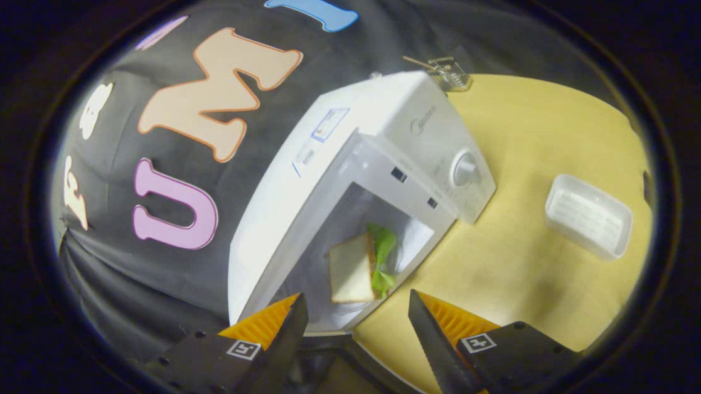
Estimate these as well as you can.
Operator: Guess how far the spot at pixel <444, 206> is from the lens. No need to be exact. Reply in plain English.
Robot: The spot at pixel <444, 206> sits about 10 inches away.
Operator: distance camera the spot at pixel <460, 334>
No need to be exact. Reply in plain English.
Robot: That's 3 inches.
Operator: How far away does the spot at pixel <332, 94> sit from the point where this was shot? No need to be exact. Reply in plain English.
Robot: 12 inches or so.
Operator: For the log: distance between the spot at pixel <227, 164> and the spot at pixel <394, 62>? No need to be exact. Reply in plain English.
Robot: approx 24 inches
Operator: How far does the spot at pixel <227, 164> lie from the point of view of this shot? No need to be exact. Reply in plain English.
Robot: Approximately 18 inches.
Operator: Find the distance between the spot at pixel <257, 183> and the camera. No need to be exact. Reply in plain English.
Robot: The camera is 20 inches from the spot at pixel <257, 183>.
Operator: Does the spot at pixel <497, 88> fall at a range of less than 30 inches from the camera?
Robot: yes
